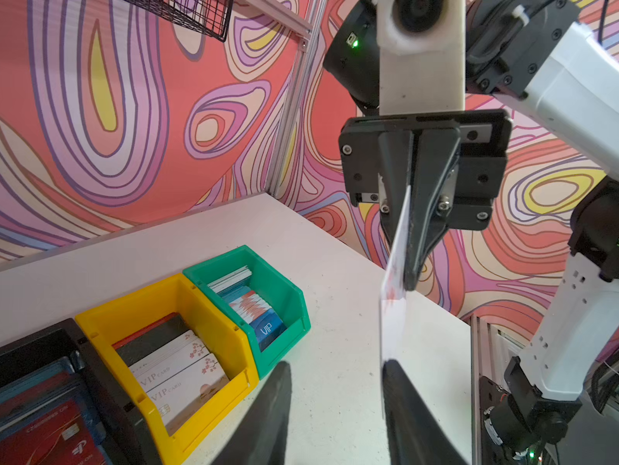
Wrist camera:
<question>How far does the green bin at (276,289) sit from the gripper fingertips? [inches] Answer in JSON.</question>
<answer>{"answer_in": 15.1}</answer>
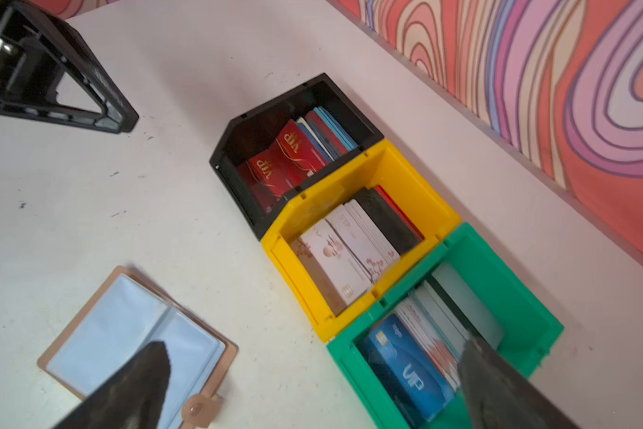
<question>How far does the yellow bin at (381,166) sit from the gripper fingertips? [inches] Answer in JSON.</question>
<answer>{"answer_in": 12.4}</answer>
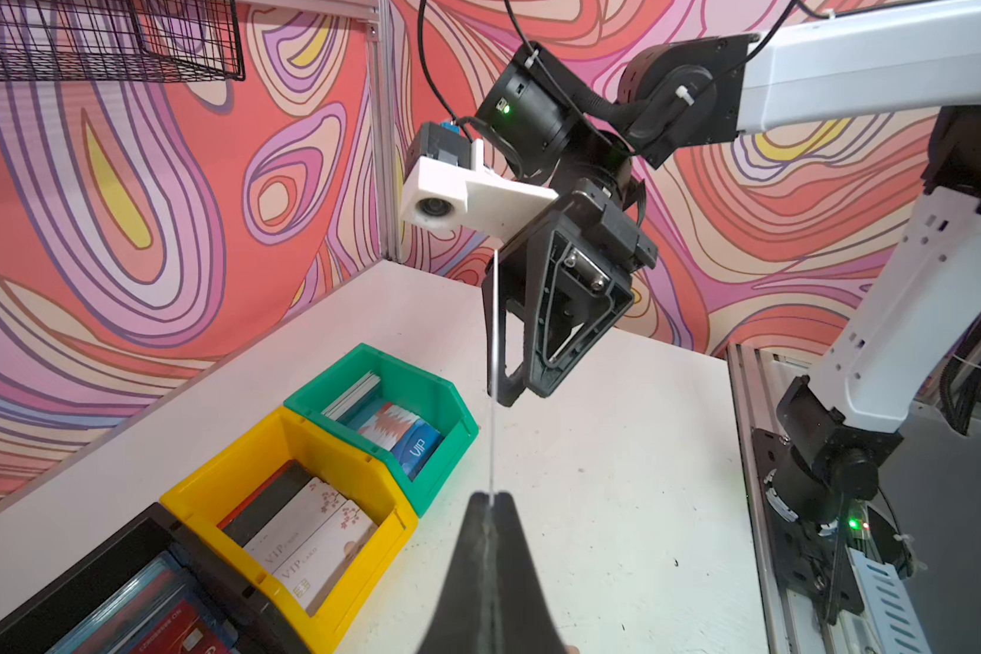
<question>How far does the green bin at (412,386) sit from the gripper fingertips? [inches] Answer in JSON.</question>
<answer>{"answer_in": 16.4}</answer>
